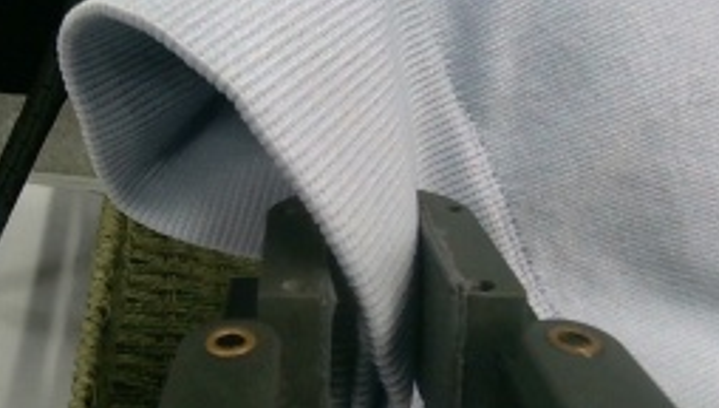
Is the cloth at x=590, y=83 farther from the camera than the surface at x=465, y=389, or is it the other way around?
the cloth at x=590, y=83
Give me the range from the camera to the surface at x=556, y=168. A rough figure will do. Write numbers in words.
thirteen centimetres
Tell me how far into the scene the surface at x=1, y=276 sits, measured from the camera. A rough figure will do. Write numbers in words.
twenty-nine centimetres
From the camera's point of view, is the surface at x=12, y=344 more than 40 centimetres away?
nope
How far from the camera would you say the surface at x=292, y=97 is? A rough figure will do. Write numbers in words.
eight centimetres
